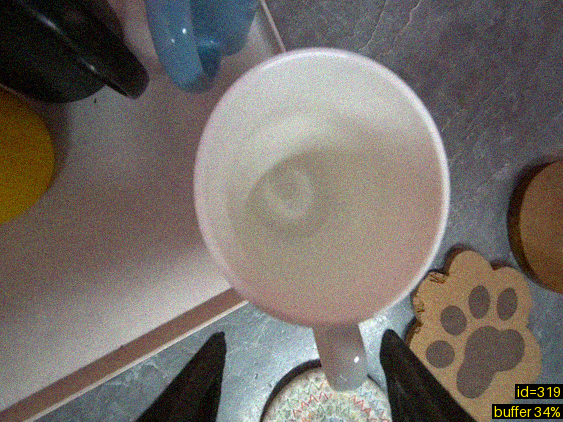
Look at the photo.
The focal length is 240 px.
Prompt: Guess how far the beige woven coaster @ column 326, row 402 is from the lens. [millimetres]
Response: Roughly 169 mm

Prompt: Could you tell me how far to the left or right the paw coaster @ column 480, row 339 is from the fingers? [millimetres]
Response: 143 mm right

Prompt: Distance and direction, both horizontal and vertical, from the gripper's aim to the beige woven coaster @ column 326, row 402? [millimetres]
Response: 18 mm right / 103 mm down

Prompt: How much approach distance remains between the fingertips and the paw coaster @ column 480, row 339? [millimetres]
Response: Roughly 62 mm

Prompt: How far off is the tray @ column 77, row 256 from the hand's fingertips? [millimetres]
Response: Roughly 158 mm

